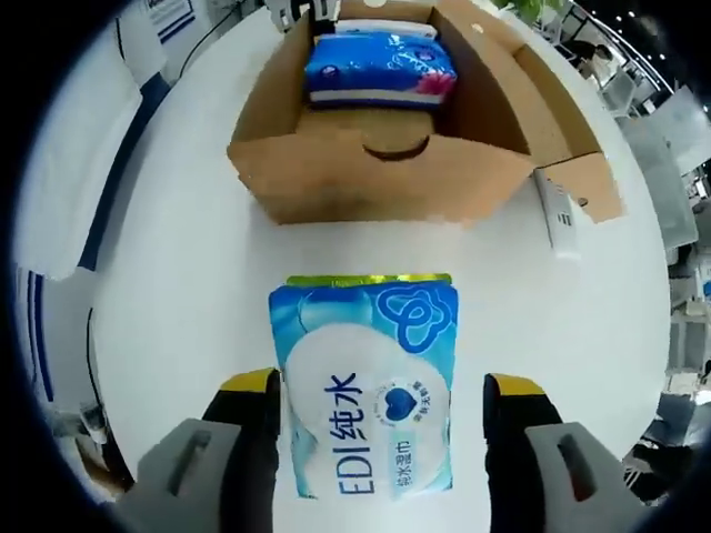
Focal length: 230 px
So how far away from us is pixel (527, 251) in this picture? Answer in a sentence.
Pixel (527, 251) sits about 5.5 inches away.

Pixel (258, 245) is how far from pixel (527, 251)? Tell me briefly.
About 7.3 inches, straight-line.

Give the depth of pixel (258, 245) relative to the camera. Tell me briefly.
Approximately 5.5 inches.

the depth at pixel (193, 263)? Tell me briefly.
Close to 5.4 inches.

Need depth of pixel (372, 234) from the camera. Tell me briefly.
About 5.5 inches from the camera.

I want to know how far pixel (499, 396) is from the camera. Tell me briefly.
3.0 inches.

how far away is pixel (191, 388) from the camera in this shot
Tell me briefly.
4.9 inches.

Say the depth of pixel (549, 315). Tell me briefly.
Close to 5.3 inches.

